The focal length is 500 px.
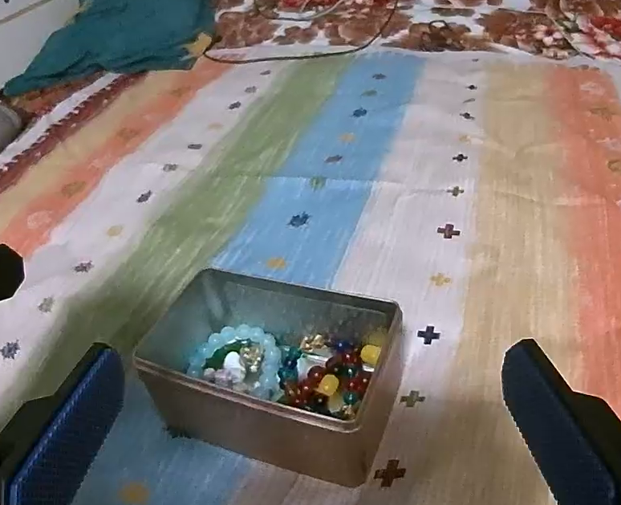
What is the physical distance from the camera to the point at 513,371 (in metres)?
0.108

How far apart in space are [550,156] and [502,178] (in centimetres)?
7.9

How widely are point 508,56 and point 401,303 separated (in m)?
0.580

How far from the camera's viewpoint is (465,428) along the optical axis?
0.283 meters

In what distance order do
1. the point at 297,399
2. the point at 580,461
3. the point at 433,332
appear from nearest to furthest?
the point at 580,461 → the point at 297,399 → the point at 433,332

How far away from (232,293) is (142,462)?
0.134 meters

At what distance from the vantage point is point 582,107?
0.577 m

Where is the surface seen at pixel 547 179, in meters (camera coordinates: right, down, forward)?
(0.245, -0.073, 0.465)

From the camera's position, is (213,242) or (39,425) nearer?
(39,425)

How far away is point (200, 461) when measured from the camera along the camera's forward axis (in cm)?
28.8

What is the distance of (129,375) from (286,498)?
0.157 meters

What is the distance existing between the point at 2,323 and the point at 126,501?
235 millimetres

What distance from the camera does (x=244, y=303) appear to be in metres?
0.346

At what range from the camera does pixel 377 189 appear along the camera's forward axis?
1.622 ft

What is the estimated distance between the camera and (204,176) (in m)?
0.559

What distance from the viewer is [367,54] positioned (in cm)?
79.4

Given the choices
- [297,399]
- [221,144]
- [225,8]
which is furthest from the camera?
[225,8]

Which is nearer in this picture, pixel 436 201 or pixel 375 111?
pixel 436 201

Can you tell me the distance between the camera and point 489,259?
394 millimetres

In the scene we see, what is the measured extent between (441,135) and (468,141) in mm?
35

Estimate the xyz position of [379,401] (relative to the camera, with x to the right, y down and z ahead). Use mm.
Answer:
(37, 81, 259)

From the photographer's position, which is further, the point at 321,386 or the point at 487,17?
the point at 487,17

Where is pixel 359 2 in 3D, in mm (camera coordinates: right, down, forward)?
(106, -547, 986)
